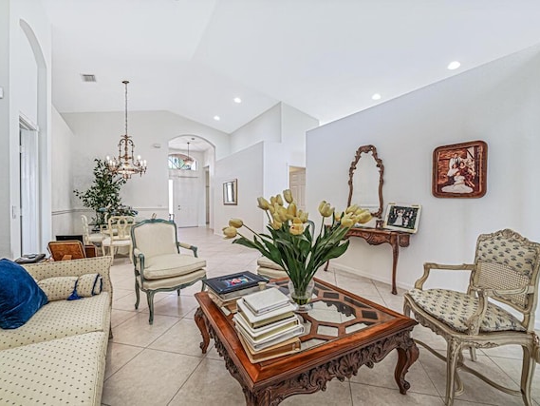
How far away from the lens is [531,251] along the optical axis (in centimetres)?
168

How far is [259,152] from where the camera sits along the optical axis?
20.1ft

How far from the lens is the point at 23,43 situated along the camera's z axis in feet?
9.67

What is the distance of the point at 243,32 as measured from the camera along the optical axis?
4220 millimetres

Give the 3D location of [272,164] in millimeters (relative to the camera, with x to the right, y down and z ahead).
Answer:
(59, -925, 6172)

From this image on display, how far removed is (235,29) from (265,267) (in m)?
3.78

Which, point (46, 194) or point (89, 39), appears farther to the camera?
point (89, 39)

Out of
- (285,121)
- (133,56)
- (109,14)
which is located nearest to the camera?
(109,14)

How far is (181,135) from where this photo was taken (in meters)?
8.08

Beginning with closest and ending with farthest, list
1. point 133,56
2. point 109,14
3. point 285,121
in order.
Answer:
point 109,14 → point 133,56 → point 285,121

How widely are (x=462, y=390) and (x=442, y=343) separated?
60cm

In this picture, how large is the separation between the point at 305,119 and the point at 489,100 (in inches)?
172

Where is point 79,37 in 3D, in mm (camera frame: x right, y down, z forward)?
(-3117, -2694, 4143)

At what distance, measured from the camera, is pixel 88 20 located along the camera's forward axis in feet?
12.3

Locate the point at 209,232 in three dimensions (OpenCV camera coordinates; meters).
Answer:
(-2.20, 1.06, 9.28)

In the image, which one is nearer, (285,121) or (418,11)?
(418,11)

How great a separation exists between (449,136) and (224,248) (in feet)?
15.7

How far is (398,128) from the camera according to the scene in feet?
11.6

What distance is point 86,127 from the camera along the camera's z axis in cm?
698

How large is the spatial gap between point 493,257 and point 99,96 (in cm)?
791

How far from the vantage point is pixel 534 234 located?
2.43 meters

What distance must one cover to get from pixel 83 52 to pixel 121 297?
4446mm

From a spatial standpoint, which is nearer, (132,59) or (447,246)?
(447,246)
